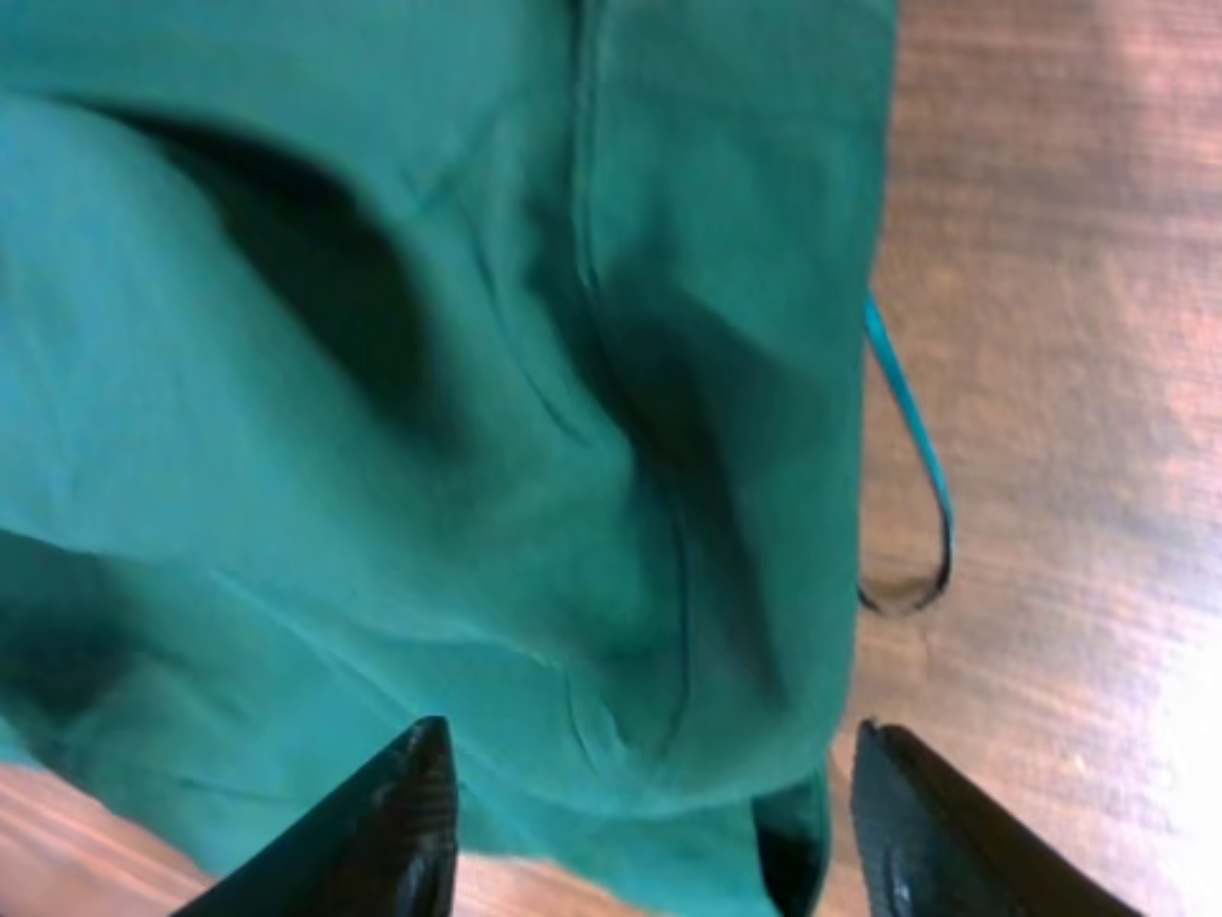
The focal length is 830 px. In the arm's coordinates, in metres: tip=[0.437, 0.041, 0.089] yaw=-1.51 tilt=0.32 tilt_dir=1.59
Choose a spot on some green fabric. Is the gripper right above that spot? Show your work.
Green fabric: at (367, 278)
Going straight down, the gripper lands at: (802, 483)
Gap right in the picture ≈ -0.103 m
Gap up in the picture ≈ 0.032 m
Picture right, in the arm's axes = (cos(yaw), sin(yaw)) = (cos(-1.51), sin(-1.51)) = (0.061, -0.998)
Picture up, in the arm's axes = (-sin(yaw), cos(yaw)) = (0.998, 0.061)
Move = gap right × picture right + gap up × picture up = -0.103 × (0.061, -0.998) + 0.032 × (0.998, 0.061) = (0.026, 0.105) m
Target = tip + move = (0.437, 0.041) + (0.026, 0.105) = (0.463, 0.146) m
Distance to move = √(0.026² + 0.105²) = 0.108 m
Lined up (within 0.02 m)? 0.108 ≥ 0.02, so no
